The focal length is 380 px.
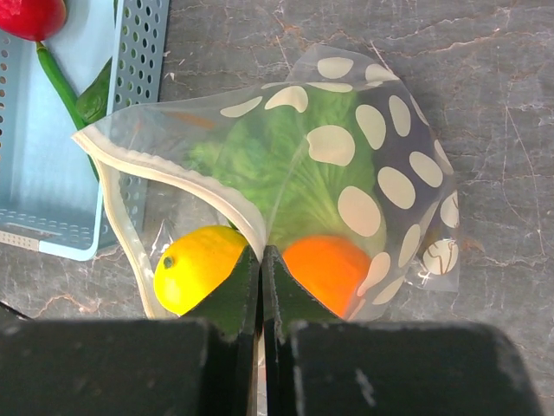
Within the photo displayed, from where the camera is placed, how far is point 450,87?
0.327 m

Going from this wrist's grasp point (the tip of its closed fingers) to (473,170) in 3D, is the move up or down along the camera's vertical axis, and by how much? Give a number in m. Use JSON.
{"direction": "up", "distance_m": 0.050}

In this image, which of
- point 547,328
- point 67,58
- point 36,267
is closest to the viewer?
point 547,328

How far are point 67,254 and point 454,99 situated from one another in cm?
36.9

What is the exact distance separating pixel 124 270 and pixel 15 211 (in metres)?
0.156

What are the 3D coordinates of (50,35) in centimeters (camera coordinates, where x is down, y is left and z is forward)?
(-19.0, 24.9, 40.1)

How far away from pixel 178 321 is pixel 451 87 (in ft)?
1.158

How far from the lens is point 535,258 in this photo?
318 mm

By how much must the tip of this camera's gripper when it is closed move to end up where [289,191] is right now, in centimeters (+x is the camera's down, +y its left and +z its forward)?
(-2.5, -1.2, 3.2)

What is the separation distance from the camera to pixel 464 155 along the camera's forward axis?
0.327 metres

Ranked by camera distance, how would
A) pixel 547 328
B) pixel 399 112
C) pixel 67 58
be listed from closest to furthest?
pixel 399 112 < pixel 547 328 < pixel 67 58

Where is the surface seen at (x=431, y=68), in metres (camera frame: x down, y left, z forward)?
(-0.122, -0.135, 0.330)

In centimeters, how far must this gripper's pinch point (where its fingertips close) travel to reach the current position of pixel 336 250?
5.4

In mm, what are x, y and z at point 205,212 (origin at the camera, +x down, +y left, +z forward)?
(5, 74, 388)

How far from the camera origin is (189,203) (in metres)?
0.390

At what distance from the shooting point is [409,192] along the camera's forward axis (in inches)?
9.27

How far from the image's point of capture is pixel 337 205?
194 millimetres

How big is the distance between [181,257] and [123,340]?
0.642 feet

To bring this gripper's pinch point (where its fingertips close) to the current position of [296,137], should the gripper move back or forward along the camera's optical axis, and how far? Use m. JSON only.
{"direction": "forward", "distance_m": 0.054}

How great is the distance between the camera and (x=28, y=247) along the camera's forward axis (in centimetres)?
34.3

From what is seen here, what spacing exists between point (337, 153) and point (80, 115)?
302mm

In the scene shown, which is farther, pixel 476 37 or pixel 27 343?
pixel 476 37

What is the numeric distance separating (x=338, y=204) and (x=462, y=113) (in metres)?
0.200

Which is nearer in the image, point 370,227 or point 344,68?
point 370,227

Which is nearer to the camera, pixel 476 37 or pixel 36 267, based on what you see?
pixel 476 37

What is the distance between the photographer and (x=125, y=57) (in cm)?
32.1

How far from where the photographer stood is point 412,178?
0.242 m
